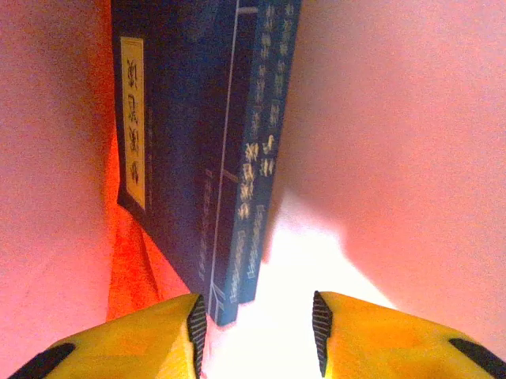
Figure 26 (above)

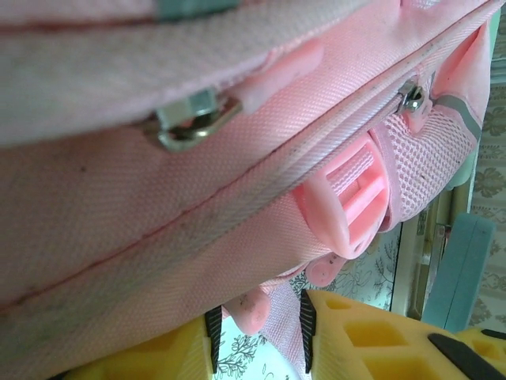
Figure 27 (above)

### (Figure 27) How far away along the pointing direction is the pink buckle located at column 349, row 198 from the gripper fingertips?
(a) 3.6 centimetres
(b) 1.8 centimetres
(b) 1.8 centimetres

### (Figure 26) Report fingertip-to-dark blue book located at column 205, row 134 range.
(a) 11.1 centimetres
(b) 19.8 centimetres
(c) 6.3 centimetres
(c) 6.3 centimetres

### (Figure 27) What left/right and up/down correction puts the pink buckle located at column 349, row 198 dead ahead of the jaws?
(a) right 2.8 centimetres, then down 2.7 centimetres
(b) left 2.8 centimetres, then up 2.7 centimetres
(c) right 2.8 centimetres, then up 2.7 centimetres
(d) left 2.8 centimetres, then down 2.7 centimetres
(c) right 2.8 centimetres, then up 2.7 centimetres

